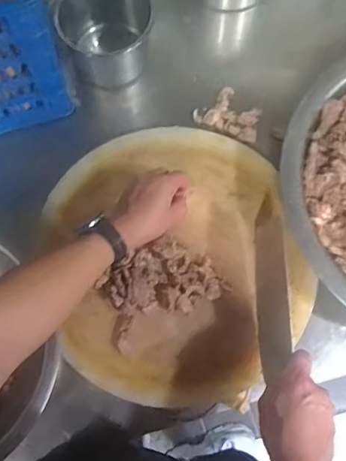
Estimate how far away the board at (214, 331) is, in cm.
65.9
